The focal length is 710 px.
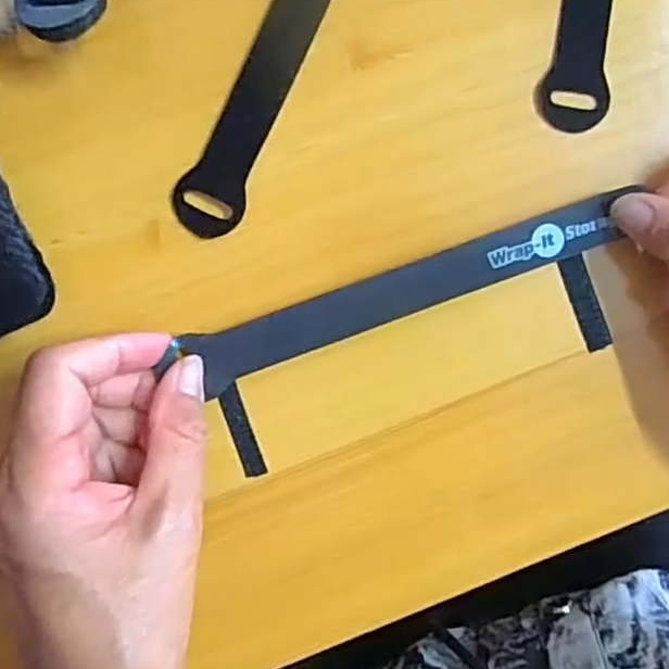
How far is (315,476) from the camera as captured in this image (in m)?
0.293

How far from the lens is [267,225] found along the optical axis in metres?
0.274

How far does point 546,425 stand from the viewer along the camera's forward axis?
0.294 meters

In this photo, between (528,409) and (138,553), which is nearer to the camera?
(138,553)

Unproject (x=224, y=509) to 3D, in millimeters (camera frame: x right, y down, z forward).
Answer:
(-42, 67, 285)

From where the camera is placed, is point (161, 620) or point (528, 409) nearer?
point (161, 620)

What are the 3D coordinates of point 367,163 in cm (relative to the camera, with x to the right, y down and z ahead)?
(1.3, -6.6, 27.0)

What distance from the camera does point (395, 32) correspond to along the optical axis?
268mm

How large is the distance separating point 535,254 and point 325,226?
0.272 ft

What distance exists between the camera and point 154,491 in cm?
24.4

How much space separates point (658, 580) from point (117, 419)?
0.252 m

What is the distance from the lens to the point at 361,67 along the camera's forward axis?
0.268 metres

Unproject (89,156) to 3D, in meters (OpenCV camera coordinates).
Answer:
(-0.094, -0.069, 0.278)

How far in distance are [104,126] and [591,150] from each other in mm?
190

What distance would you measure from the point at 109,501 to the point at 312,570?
0.093 metres

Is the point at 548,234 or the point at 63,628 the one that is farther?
the point at 548,234

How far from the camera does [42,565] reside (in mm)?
222

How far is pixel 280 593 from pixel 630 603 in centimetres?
15.4

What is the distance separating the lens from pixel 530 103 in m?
0.271

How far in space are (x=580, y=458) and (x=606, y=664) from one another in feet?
0.283

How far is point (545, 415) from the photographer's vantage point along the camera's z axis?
0.964 feet
